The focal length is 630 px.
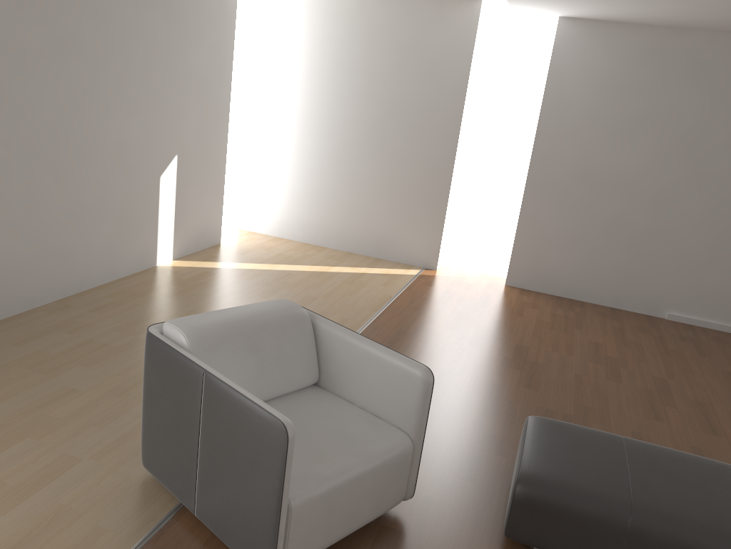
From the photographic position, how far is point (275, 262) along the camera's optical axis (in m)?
6.00

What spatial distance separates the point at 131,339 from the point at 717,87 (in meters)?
5.06

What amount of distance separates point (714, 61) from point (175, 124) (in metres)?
4.55

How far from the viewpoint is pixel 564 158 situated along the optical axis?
587 cm

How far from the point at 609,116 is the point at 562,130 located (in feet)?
1.38

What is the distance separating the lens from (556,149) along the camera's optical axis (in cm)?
587

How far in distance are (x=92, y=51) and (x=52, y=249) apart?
1353 millimetres

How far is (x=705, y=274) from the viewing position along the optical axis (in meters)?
5.72

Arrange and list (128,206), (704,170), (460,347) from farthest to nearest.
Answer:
(704,170), (128,206), (460,347)

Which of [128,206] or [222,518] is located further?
[128,206]

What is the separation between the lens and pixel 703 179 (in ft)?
18.2

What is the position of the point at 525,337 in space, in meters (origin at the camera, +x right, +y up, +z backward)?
(1.24, -0.49, -4.91)

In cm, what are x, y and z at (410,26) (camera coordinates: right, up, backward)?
(43, 235, -603)

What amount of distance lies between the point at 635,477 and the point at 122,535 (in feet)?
6.47

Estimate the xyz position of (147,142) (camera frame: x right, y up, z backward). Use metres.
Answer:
(-1.71, 1.03, -4.97)

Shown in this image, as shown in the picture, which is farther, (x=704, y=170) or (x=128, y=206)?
(x=704, y=170)

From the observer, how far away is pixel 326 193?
21.9 feet

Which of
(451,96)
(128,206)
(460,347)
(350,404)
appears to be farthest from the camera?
(451,96)

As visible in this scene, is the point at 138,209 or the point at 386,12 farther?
the point at 386,12

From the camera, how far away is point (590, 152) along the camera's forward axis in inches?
228

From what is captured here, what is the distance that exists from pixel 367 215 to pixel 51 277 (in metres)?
3.21

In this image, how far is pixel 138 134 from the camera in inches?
191

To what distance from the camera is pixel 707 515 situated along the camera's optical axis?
2.32m
